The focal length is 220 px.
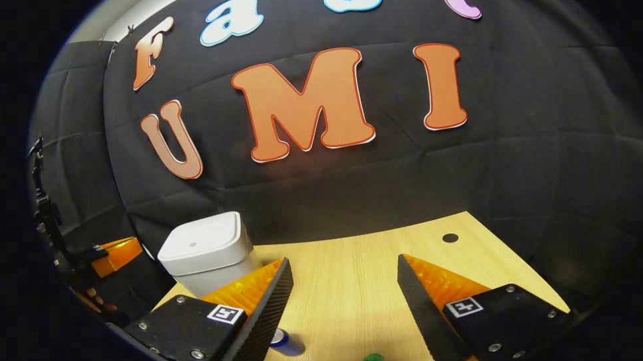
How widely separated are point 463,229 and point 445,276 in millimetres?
523

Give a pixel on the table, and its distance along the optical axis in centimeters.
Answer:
(349, 294), 40.2 centimeters

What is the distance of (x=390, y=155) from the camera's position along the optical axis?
0.49 m

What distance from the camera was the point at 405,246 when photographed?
1.684 ft

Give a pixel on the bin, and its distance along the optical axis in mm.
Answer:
(202, 247), 302 mm

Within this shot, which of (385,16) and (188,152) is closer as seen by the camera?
(385,16)

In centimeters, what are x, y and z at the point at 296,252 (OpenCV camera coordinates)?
(-7.5, 24.4, 60.1)

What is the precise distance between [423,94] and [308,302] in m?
0.61

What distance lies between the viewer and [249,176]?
1.787 feet

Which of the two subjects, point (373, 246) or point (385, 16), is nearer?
point (385, 16)

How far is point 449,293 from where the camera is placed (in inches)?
3.15

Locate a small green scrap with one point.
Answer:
(372, 358)

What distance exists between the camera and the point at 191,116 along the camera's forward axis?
0.48 meters

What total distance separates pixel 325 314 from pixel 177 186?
0.60 meters

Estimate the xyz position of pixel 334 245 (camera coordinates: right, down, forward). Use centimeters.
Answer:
(3.5, 21.8, 59.7)

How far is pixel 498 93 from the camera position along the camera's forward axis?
385mm

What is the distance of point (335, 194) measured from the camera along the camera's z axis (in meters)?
0.55

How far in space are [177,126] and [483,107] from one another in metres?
0.81

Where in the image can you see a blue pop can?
[287,342]

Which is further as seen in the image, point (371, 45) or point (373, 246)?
point (373, 246)

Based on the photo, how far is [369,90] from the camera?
0.43 meters
